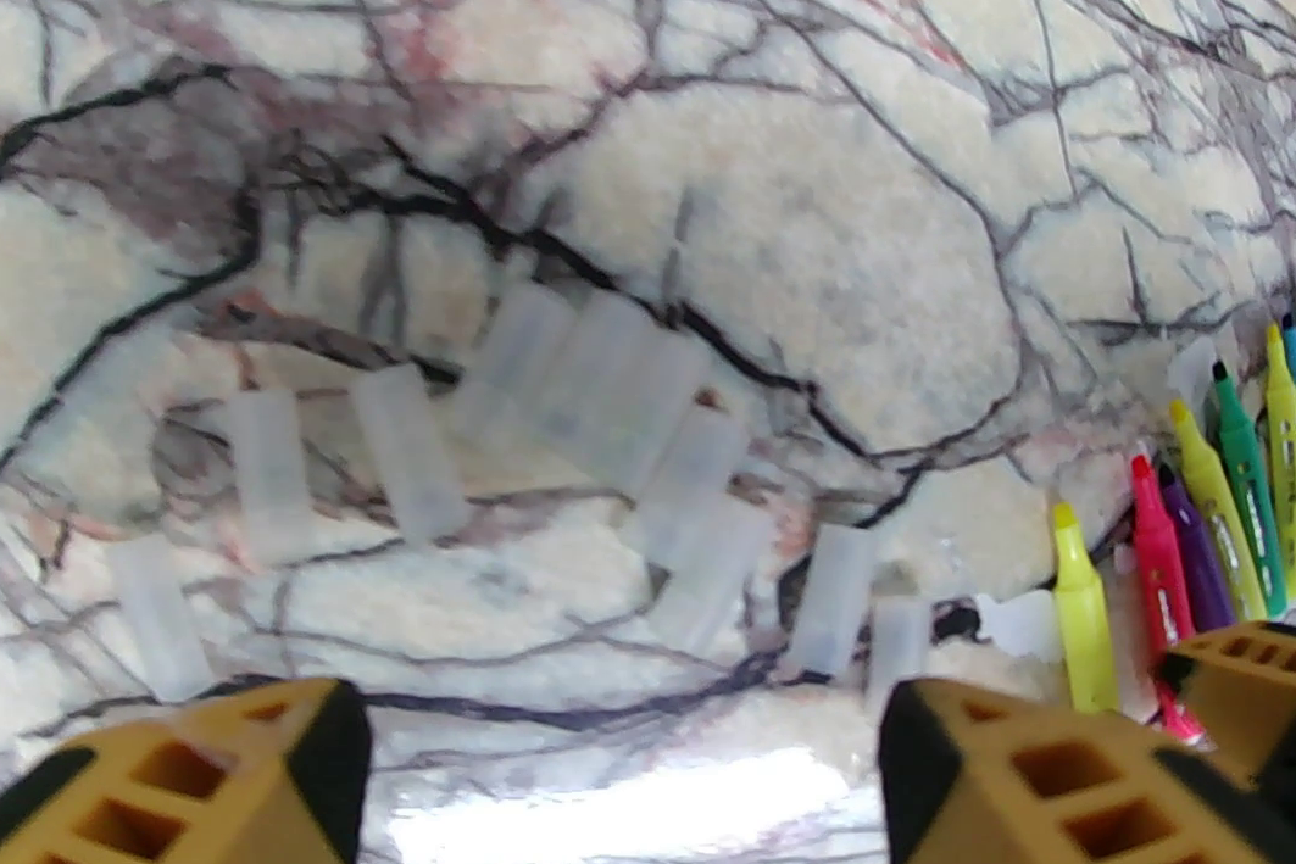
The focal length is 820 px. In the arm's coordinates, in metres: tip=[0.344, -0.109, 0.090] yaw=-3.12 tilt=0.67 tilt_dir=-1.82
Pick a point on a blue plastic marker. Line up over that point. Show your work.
Blue plastic marker: pixel (1291, 335)
Where the gripper would land: (507, 594)
Gap right in the picture: about 0.311 m
Gap up in the picture: about 0.062 m
Picture right, in the arm's axes = (cos(yaw), sin(yaw)) = (cos(-3.12), sin(-3.12)) = (-1.000, -0.022)
Picture up, in the arm's axes = (-sin(yaw), cos(yaw)) = (0.022, -1.000)
Move = gap right * picture right + gap up * picture up = 0.311 * (-1.000, -0.022) + 0.062 * (0.022, -1.000) = (-0.310, -0.069) m
Target = tip + move = (0.344, -0.109) + (-0.310, -0.069) = (0.034, -0.178) m
Length of the move = sqrt((-0.310)^2 + (-0.069)^2) = 0.318 m
Lined up to begin with (within 0.02 m)? 0.318 >= 0.02, so no
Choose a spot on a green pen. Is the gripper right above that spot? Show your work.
Green pen: pixel (1238, 434)
Where the gripper would land: (507, 594)
Gap right in the picture: about 0.254 m
Gap up in the picture: about 0.026 m
Picture right, in the arm's axes = (cos(yaw), sin(yaw)) = (cos(-3.12), sin(-3.12)) = (-1.000, -0.022)
Picture up, in the arm's axes = (-sin(yaw), cos(yaw)) = (0.022, -1.000)
Move = gap right * picture right + gap up * picture up = 0.254 * (-1.000, -0.022) + 0.026 * (0.022, -1.000) = (-0.253, -0.032) m
Target = tip + move = (0.344, -0.109) + (-0.253, -0.032) = (0.091, -0.141) m
Length of the move = sqrt((-0.253)^2 + (-0.032)^2) = 0.255 m
Lined up (within 0.02 m)? 0.255 >= 0.02, so no
